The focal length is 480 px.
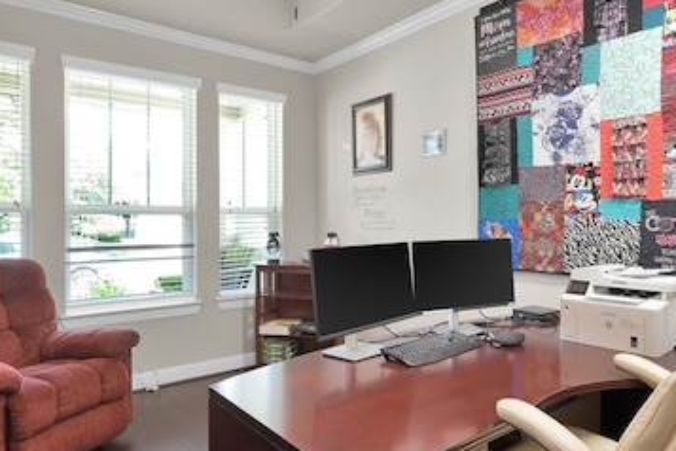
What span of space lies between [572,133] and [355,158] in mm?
2012

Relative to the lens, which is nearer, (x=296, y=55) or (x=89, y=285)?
(x=89, y=285)

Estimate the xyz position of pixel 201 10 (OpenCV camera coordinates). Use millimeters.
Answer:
(-956, -1553, 3613)

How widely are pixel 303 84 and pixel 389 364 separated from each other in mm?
3497

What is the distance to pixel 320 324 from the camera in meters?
1.71

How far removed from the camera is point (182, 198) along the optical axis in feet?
13.4

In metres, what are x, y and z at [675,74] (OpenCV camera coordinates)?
(1.59, -0.71, 2.10)

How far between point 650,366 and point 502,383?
511 millimetres

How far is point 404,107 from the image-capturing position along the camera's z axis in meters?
3.67

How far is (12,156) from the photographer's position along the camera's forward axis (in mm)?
3460

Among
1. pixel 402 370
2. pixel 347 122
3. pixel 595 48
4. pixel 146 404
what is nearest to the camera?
pixel 402 370

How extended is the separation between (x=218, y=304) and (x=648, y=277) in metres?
3.27

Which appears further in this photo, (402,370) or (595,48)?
(595,48)

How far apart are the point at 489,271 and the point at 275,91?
2.99m

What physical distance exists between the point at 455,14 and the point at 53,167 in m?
2.95

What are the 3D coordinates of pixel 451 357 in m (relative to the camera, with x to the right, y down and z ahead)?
(0.45, 0.51, 1.85)

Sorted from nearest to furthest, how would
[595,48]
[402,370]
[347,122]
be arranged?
[402,370], [595,48], [347,122]

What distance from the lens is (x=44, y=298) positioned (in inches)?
124

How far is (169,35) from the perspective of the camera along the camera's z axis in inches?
156

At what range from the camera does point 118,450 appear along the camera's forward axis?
9.44ft

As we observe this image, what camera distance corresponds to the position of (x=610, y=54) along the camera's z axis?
7.70 feet

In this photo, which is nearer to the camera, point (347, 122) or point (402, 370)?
point (402, 370)

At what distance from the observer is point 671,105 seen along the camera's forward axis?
6.94ft
